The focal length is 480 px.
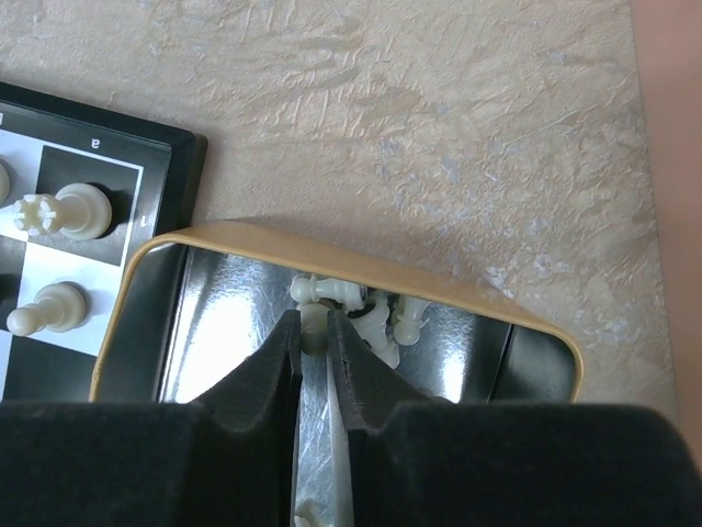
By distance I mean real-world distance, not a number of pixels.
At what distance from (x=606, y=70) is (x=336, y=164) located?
0.091m

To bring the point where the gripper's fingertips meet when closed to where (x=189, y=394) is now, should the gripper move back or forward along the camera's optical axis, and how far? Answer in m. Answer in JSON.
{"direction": "forward", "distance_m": 0.019}

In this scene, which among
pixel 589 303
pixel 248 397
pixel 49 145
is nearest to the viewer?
pixel 248 397

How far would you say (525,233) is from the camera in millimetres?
164

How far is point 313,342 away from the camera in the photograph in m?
0.147

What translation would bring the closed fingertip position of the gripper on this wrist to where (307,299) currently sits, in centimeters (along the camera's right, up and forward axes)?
(-0.3, 0.6, 1.0)

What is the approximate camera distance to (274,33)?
0.508 ft

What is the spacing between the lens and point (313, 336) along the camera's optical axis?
0.147 meters

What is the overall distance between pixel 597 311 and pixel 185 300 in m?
0.142

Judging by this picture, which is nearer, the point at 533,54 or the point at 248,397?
the point at 248,397

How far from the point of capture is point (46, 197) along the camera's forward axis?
119mm

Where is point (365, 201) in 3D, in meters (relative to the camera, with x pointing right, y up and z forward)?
(0.005, 0.021, 0.162)

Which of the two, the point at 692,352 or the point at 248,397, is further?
the point at 692,352

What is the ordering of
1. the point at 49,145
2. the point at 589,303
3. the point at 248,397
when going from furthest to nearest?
the point at 589,303 > the point at 49,145 > the point at 248,397

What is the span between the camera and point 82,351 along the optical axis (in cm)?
15.1

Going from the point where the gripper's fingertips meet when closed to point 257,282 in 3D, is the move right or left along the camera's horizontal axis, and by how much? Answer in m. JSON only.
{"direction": "left", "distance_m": 0.021}

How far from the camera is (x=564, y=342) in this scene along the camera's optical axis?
0.122m

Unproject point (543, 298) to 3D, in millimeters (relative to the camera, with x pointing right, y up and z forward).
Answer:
(65, -12, 167)

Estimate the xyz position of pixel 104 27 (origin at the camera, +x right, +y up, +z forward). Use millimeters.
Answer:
(-82, 79, 154)

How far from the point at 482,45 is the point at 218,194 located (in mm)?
99

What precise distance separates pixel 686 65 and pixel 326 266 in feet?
0.379

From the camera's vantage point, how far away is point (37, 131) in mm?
142

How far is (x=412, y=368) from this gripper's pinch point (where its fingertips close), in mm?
41

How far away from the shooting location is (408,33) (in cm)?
15.6

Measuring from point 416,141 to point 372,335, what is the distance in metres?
0.065

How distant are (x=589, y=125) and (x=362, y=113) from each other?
74 mm
